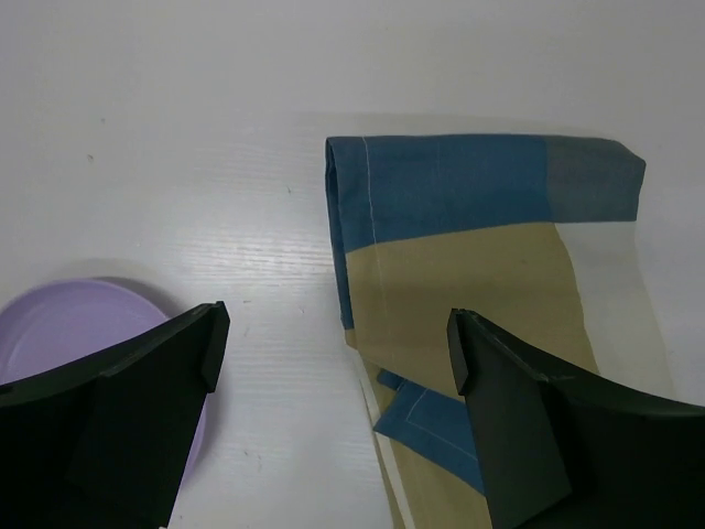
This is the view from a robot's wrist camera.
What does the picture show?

A folded blue, tan and white cloth lies on a white surface near a round purple dish, with two dark gripper fingers in front.

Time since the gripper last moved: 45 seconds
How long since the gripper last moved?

45 seconds

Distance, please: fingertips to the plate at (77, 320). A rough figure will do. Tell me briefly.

That's about 296 mm.

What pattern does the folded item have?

It has broad blocks of color with a thin pale line running across them.

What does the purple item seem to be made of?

It seems to be made of plastic.

